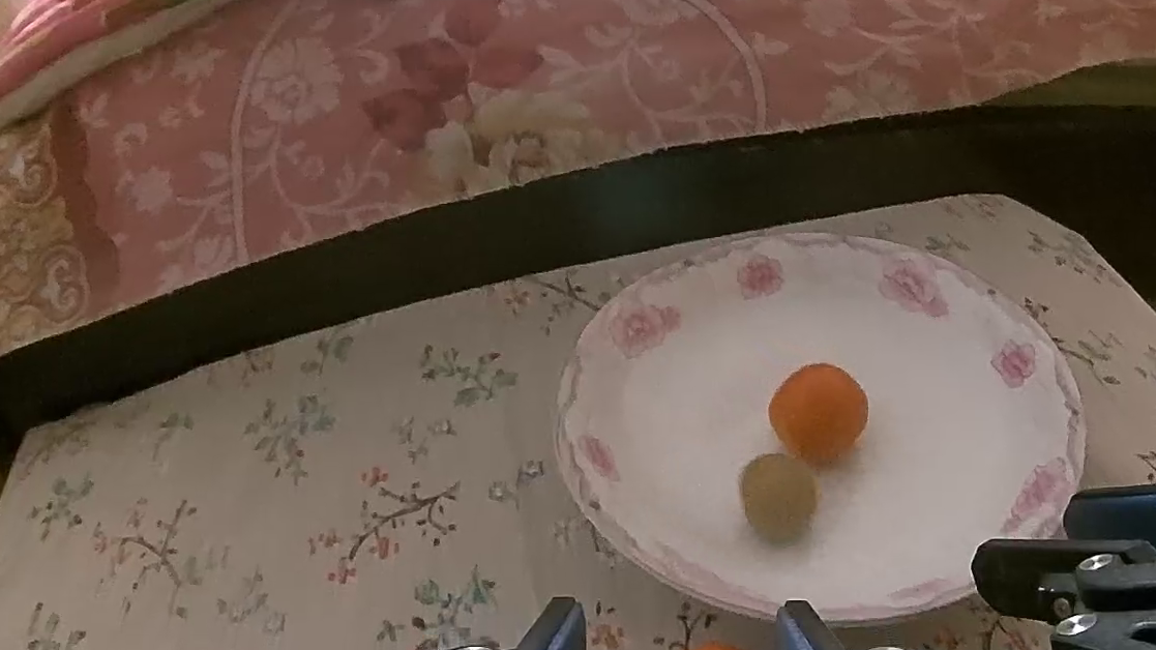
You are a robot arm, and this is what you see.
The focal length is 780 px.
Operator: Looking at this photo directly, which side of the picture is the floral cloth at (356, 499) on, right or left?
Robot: left
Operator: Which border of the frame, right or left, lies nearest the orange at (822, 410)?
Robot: right
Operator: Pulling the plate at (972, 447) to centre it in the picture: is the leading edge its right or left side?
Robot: left
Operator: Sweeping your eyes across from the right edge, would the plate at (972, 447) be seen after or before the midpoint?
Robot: before
